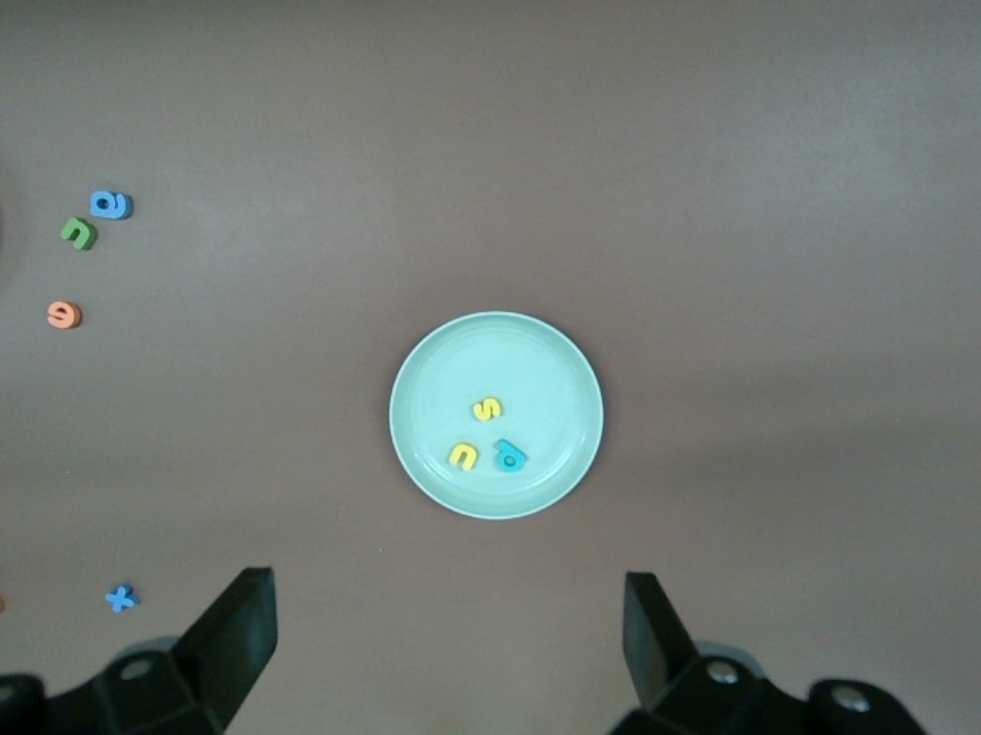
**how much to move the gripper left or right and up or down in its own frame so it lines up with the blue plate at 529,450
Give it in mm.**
Shift 49 mm to the right and 66 mm down.

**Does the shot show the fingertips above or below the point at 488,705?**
In the shot, the fingertips are above the point at 488,705.

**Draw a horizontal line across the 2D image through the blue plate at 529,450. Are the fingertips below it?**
Yes.

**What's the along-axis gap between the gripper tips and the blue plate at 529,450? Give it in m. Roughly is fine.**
About 0.41 m along the axis.

